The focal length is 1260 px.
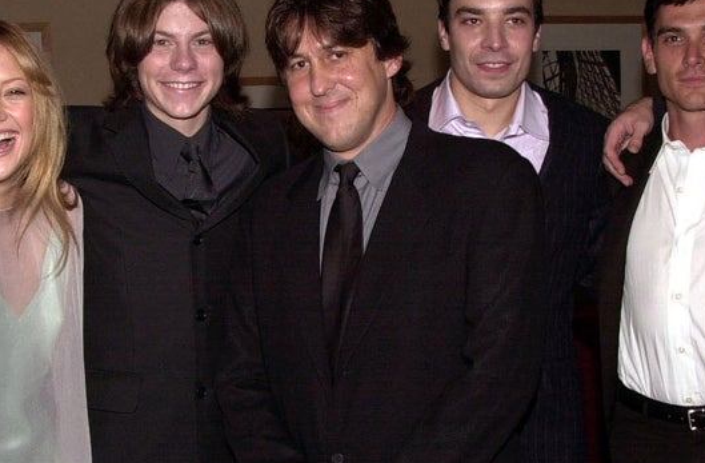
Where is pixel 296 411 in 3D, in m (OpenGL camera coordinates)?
(-0.12, -0.37, -2.59)

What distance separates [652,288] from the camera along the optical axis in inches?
121

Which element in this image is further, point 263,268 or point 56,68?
point 56,68

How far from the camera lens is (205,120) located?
300cm

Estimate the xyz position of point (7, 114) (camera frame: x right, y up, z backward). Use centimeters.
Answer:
(-70, 24, -255)

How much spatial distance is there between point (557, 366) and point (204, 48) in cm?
111

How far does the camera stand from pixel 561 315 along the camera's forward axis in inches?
121

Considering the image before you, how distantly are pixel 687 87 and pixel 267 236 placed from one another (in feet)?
3.67

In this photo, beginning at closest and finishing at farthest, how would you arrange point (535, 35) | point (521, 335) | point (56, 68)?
1. point (521, 335)
2. point (535, 35)
3. point (56, 68)

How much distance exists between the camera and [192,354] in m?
2.75

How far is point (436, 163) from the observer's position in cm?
258

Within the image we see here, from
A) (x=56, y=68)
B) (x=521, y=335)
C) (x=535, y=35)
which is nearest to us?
(x=521, y=335)

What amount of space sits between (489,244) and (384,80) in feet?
1.44

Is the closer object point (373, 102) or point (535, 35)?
point (373, 102)

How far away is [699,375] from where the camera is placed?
9.80ft

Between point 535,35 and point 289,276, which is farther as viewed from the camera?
point 535,35

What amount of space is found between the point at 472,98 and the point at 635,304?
0.65 metres

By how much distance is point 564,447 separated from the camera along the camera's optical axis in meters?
3.00

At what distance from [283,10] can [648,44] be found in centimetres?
109

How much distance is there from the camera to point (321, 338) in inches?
100

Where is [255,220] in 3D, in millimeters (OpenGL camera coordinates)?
(-212, 23, -2735)

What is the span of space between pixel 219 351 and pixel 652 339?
3.47ft

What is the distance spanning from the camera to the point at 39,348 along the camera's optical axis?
8.45 feet
